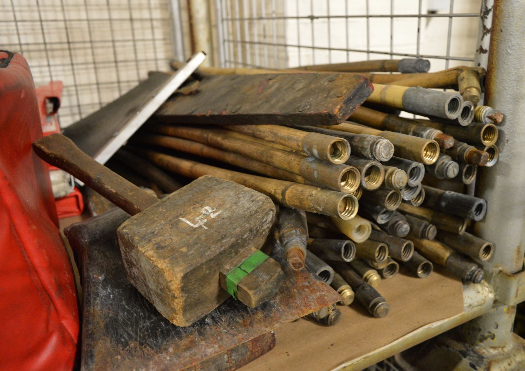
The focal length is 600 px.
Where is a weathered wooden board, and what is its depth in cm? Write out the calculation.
Position in the image: (270, 100)
Edges: (157, 111), (371, 92)
Span in pixels = √((371 - 157)² + (111 - 92)²) = 215 px
Real span ≈ 29.1 cm
Distance from the camera = focal length · real span / span in pixels = 600 · 29.1 / 215 = 81.2 cm
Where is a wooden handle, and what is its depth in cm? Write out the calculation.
Position in the image: (92, 173)
Edges: (37, 139), (148, 207)
Span in pixels = √((148 - 37)² + (207 - 139)²) = 130 px
Real span ≈ 15.7 cm
Distance from the camera = focal length · real span / span in pixels = 600 · 15.7 / 130 = 72.5 cm
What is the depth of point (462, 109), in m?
0.726
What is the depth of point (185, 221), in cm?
62.0
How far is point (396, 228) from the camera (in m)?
0.756
